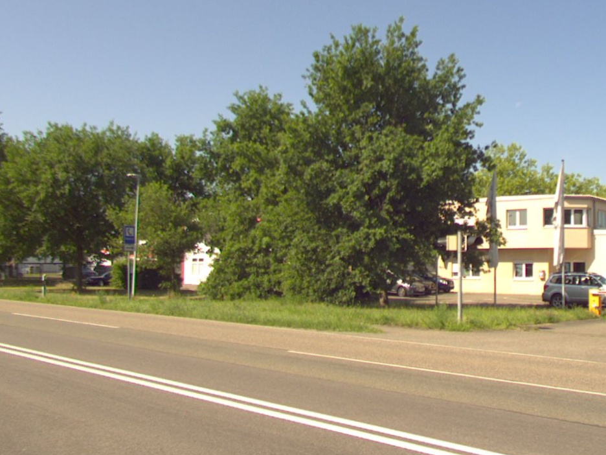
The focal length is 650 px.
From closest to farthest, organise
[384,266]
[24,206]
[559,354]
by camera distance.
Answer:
[559,354]
[384,266]
[24,206]

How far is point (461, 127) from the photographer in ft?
76.3

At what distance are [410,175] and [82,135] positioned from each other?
28781 millimetres

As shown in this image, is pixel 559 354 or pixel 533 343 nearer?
pixel 559 354

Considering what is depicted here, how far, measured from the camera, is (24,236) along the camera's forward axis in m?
45.2

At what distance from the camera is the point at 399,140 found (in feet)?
72.0

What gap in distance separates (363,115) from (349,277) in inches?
226

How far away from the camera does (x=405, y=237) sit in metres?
21.1

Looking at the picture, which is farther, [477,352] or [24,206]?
[24,206]

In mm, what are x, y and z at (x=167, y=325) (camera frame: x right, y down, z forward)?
(-3335, 2370, 16405)

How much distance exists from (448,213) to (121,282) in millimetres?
31738

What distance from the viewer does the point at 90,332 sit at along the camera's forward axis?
14.2 m

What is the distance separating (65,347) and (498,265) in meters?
19.7

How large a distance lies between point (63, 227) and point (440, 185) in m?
27.7

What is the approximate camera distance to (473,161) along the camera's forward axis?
24.8 meters

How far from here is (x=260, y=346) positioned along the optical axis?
11.9 m

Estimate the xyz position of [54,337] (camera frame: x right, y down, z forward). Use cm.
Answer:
(-468, 204, 1277)

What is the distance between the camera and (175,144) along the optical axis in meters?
49.6

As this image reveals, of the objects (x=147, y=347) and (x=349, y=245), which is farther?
(x=349, y=245)

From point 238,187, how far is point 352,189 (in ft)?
59.6

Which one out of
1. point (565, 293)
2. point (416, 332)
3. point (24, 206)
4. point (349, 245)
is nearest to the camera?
point (416, 332)

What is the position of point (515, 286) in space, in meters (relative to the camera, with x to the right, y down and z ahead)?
(14.66, 3.95, 43.22)

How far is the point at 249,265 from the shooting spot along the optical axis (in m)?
31.8
